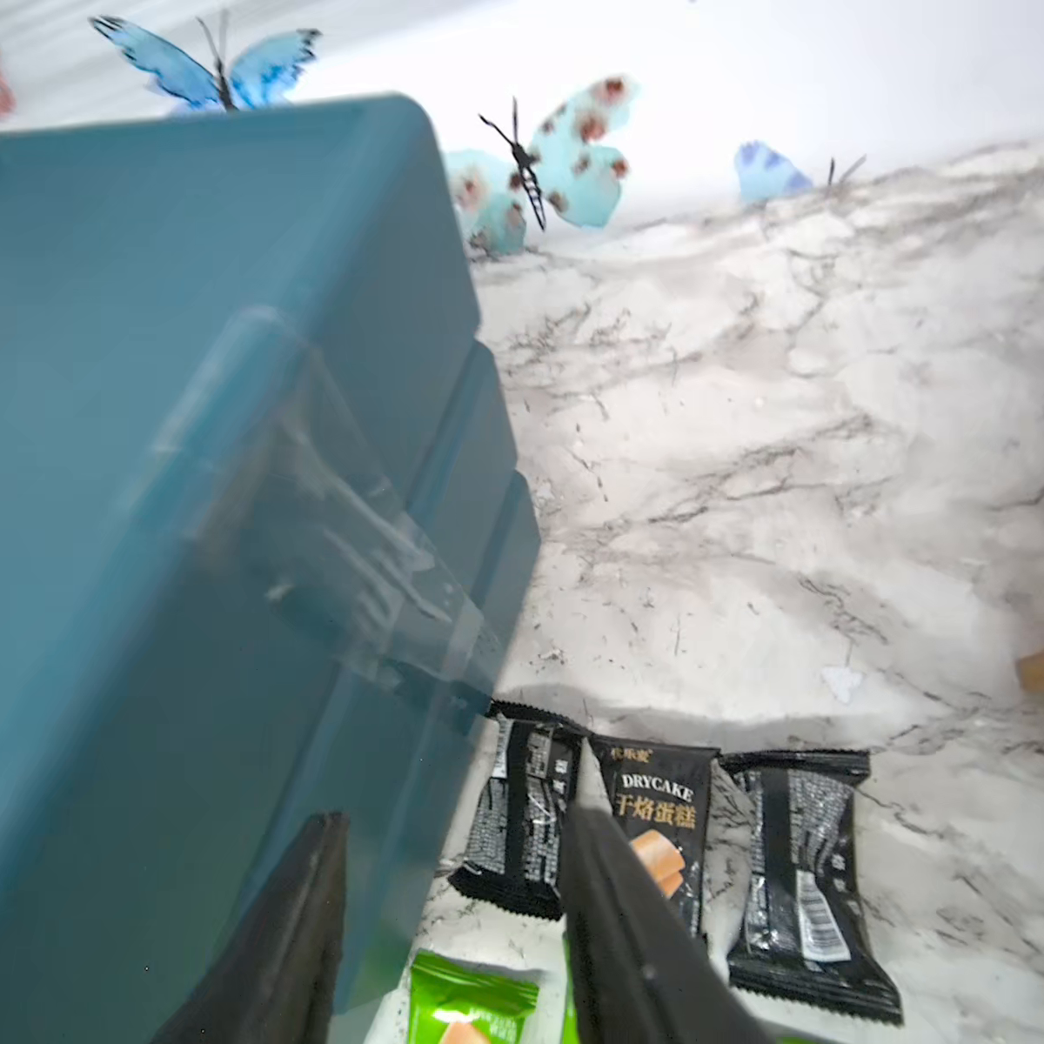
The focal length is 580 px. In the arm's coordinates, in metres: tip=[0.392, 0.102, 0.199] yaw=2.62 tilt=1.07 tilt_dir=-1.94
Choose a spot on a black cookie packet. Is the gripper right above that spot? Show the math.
Black cookie packet: at (507, 872)
Spot straight below the gripper: (561, 903)
Gap right in the image ≈ -0.019 m
Gap up in the image ≈ 0.010 m
Image right, in the arm's axes = (cos(yaw), sin(yaw)) = (cos(2.62), sin(2.62)) = (-0.867, 0.498)
Image up, in the arm's axes = (-sin(yaw), cos(yaw)) = (-0.498, -0.867)
Move = gap right × image right + gap up × image up = -0.019 × (-0.867, 0.498) + 0.010 × (-0.498, -0.867) = (0.011, -0.018) m
New position = tip + move = (0.392, 0.102) + (0.011, -0.018) = (0.403, 0.084) m
Distance to move = √(0.011² + (-0.018)²) = 0.021 m
Lined up (within 0.02 m)? 0.021 ≥ 0.02, so no
